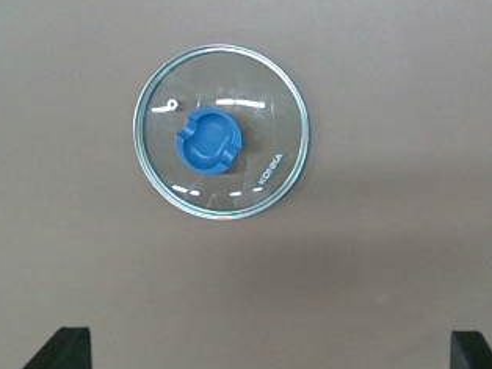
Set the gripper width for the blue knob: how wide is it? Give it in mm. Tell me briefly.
The breadth of the blue knob is about 52 millimeters.
